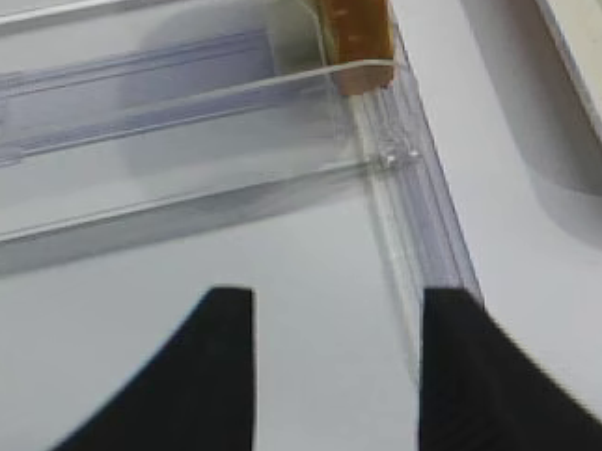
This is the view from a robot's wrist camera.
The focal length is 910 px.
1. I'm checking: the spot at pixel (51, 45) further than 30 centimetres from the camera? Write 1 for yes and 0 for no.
1
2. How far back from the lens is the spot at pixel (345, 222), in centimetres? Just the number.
33
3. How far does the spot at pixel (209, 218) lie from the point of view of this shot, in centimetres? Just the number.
33
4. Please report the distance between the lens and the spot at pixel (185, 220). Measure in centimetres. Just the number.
33
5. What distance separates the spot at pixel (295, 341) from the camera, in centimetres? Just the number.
31
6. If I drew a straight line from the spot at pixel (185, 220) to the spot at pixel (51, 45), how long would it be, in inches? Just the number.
4
